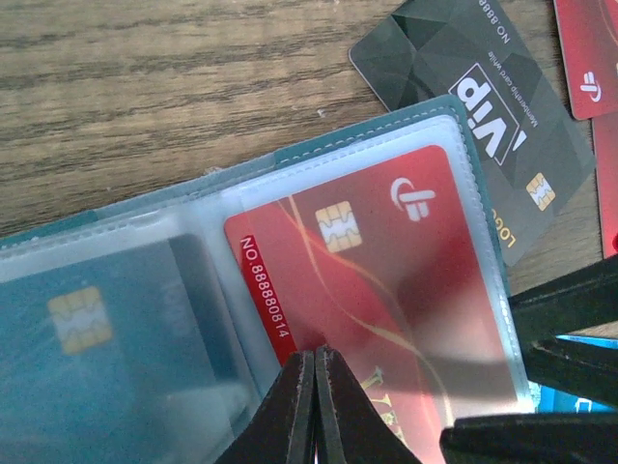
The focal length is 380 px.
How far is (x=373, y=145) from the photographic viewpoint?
0.279 feet

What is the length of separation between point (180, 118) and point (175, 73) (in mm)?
11

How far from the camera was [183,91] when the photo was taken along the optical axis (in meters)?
0.093

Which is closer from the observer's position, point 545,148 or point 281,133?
point 281,133

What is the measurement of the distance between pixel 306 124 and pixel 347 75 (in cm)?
1.9

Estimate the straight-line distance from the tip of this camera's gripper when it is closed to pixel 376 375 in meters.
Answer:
0.015

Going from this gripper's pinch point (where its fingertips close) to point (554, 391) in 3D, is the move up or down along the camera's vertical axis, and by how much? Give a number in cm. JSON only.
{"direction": "down", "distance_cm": 1.9}

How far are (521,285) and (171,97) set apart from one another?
12.1cm

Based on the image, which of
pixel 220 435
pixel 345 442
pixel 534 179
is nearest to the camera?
pixel 345 442

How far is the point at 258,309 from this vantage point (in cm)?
9.1

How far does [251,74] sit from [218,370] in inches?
2.87

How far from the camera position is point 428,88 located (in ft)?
0.369

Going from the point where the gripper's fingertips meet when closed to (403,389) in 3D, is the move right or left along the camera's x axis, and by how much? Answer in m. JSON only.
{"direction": "right", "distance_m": 0.022}

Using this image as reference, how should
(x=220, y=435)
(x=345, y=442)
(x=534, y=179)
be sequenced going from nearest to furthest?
(x=345, y=442)
(x=220, y=435)
(x=534, y=179)

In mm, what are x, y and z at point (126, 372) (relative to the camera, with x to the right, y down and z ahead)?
(-36, 26, 72)

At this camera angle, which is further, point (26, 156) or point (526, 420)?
point (26, 156)

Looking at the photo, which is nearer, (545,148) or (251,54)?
(251,54)

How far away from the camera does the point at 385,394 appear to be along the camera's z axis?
95 mm

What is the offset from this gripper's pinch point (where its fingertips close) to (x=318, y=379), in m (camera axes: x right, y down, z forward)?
(0.000, -0.005, -0.017)

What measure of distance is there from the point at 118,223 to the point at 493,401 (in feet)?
0.315

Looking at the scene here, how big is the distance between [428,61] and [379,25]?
0.018 m

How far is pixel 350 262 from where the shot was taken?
8.9 cm

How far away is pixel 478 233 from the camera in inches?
3.38

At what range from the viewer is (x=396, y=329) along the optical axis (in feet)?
0.300

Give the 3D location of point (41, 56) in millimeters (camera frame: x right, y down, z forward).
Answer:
(-61, -40, 84)

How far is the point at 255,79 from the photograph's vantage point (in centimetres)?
9.8

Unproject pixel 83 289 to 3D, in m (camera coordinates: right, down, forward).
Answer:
(-0.042, 0.010, 0.069)
